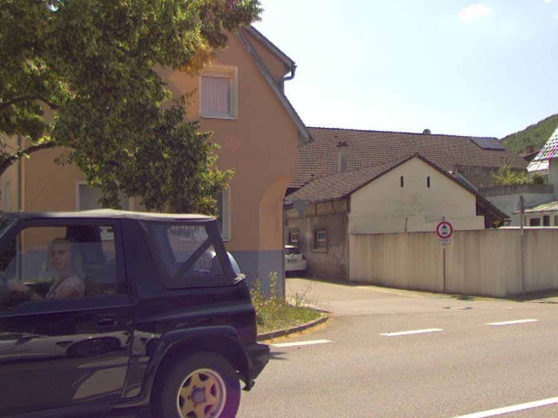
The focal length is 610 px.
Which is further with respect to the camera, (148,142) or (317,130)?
(317,130)

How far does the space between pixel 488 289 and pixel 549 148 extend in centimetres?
2292

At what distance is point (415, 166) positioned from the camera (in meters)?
28.7

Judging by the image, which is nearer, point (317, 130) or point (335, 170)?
point (335, 170)

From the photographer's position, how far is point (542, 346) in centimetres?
871

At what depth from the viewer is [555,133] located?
1576 inches

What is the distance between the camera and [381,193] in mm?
27969

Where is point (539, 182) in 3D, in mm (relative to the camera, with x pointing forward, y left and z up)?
(39050, -16081, 1529)

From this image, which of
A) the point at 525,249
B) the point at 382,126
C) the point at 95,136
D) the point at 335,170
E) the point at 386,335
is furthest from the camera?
the point at 382,126

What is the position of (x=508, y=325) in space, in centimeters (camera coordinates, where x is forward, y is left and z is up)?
(1116, -411, -202)

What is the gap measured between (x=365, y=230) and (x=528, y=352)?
57.5 ft

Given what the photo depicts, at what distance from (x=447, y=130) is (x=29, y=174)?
40863 millimetres

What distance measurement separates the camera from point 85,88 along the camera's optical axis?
338 inches

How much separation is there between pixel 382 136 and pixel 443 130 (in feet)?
22.6

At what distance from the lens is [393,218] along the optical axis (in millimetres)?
28108

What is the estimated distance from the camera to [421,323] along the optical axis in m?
11.7

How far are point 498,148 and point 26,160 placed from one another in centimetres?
4185

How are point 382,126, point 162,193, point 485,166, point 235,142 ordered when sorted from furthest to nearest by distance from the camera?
point 382,126 > point 485,166 > point 235,142 > point 162,193

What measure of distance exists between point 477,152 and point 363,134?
357 inches

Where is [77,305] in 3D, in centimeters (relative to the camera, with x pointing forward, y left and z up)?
(377, 129, -59)

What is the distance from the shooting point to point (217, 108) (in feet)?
57.0

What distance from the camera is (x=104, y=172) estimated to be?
10.9 m
